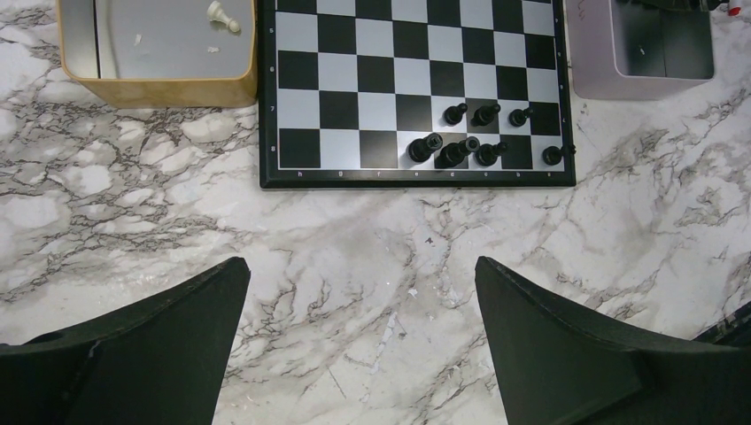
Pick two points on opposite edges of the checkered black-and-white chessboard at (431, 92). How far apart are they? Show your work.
Physical size ≈ 27.8 cm
Endpoints: (260, 94), (568, 91)
Size in the image = √((568 - 260)² + (94 - 91)²) = 308 px
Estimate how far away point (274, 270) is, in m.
0.306
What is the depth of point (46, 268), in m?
0.272
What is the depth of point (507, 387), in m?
0.114
